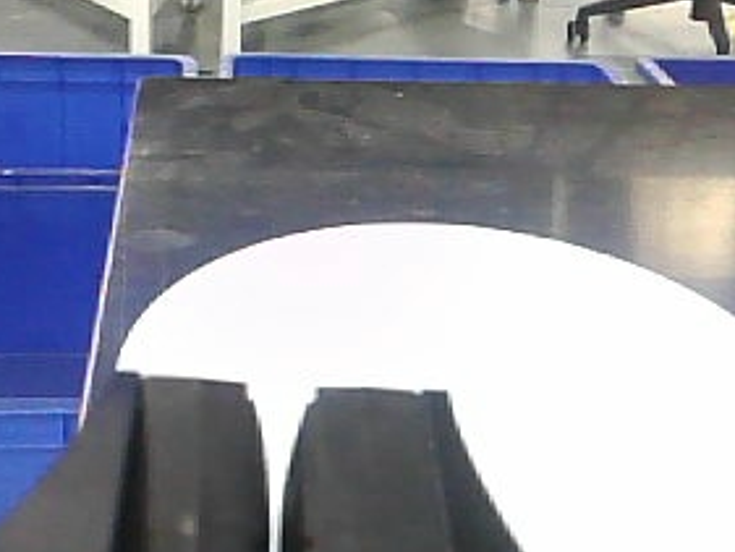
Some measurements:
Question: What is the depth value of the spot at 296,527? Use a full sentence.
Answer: Relative to the camera, the spot at 296,527 sits at a depth of 9.3 cm.

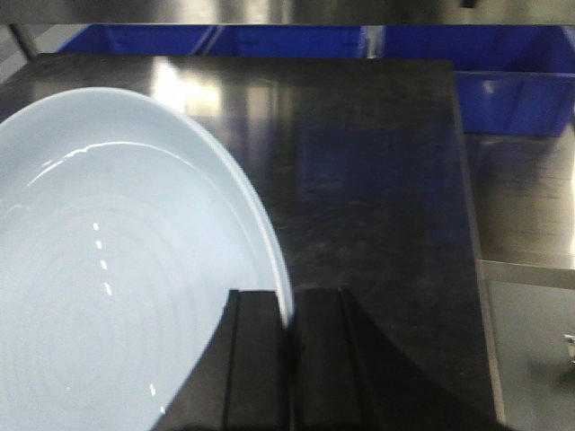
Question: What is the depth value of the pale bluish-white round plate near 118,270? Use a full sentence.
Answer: Relative to the camera, the pale bluish-white round plate near 118,270 sits at a depth of 18.3 cm.

